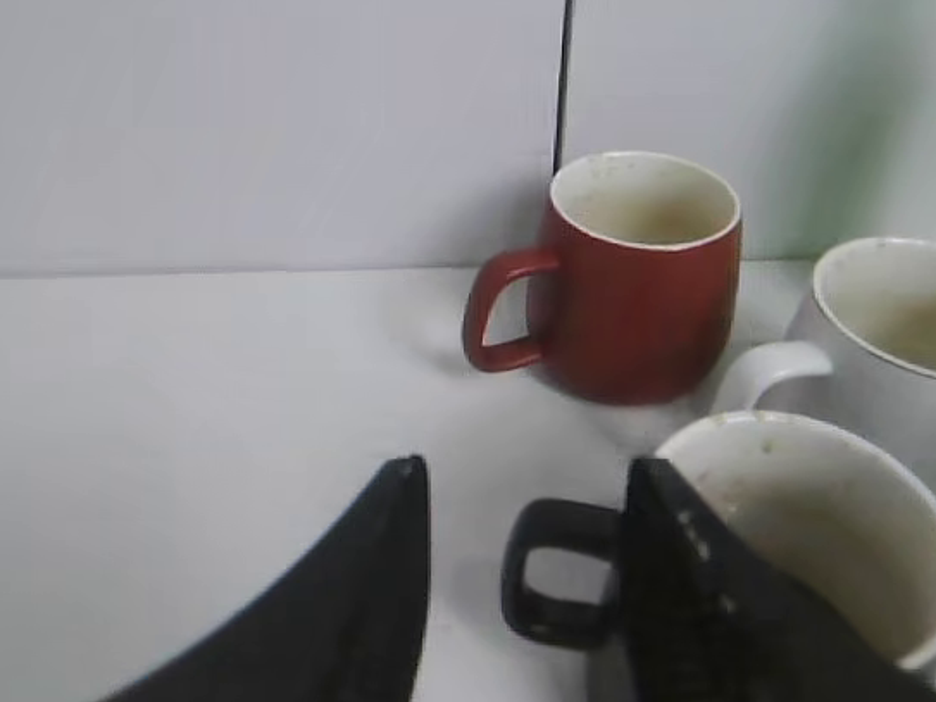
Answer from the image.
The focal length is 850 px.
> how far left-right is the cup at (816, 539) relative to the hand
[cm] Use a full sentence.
The left/right displacement of the cup at (816, 539) relative to the tool tip is 8.8 cm right.
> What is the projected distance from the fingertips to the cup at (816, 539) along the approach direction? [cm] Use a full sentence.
Looking down the gripper's axis, the fingertips are behind the cup at (816, 539) by 11.1 cm.
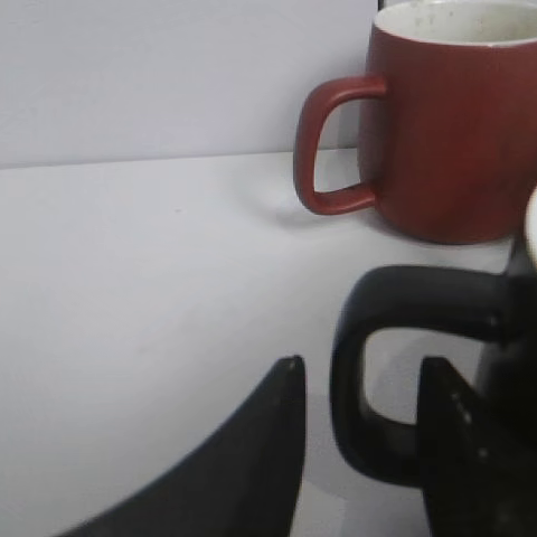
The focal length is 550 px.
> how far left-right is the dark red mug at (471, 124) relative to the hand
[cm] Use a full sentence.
The left/right displacement of the dark red mug at (471, 124) relative to the tool tip is 4.2 cm right.
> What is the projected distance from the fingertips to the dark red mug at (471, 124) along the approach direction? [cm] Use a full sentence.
Looking down the gripper's axis, the fingertips are behind the dark red mug at (471, 124) by 10.5 cm.
